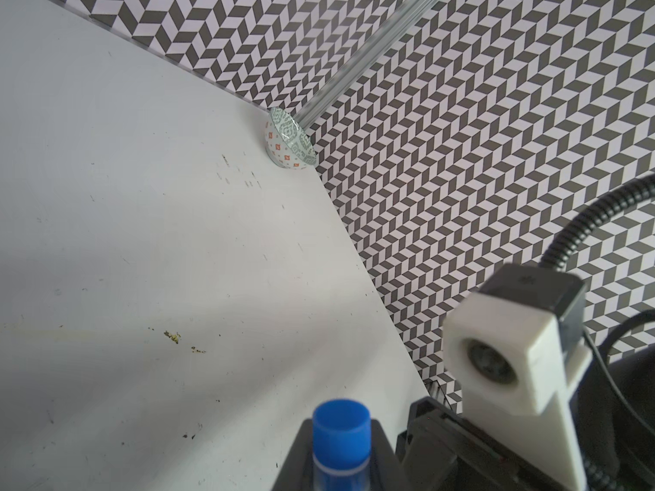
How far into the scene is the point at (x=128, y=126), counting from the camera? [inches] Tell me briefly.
The distance from the camera to the point at (x=128, y=126) is 13.1in.
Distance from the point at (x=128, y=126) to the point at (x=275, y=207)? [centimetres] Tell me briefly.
The point at (x=128, y=126) lies at a distance from the point at (x=275, y=207) of about 23.3cm.
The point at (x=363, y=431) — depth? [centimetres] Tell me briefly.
Measured from the camera, the point at (x=363, y=431) is 7.6cm away.
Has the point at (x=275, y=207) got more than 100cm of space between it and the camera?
No.
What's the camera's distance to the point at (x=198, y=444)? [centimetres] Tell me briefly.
The point at (x=198, y=444) lies at roughly 23.3cm from the camera.
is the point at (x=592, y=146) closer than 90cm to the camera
Yes.
